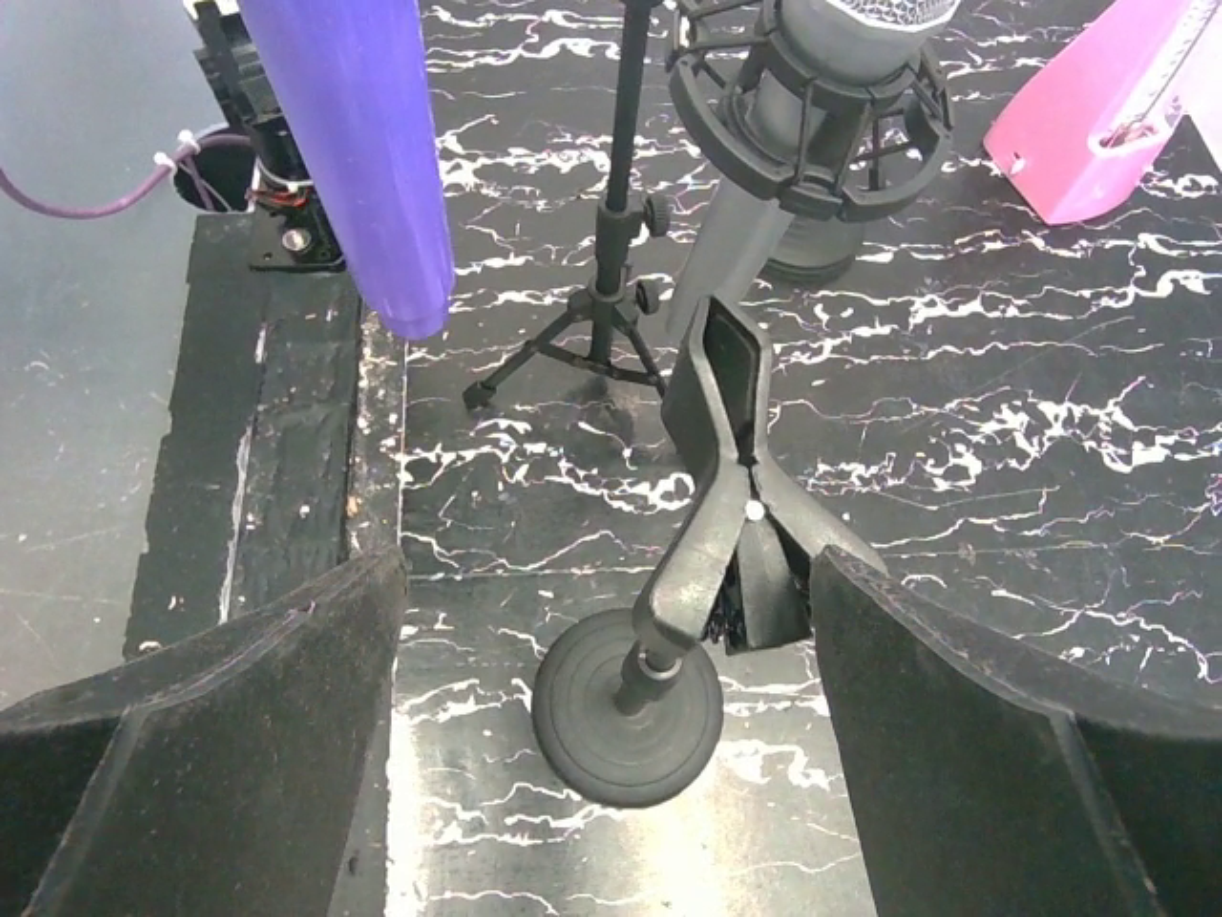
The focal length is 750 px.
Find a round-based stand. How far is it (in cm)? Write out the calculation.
Pixel: (625, 763)
Opposite edges: (541, 669), (710, 758)
Apparent size = √((710 - 541)² + (758 - 669)²) = 191 px
Actual size ≈ 10.8 cm
Depth = focal length × actual size / apparent size = 750 × 10.8 / 191 = 42.4 cm
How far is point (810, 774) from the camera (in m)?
0.42
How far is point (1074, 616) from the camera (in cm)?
47.4
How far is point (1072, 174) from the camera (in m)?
0.58
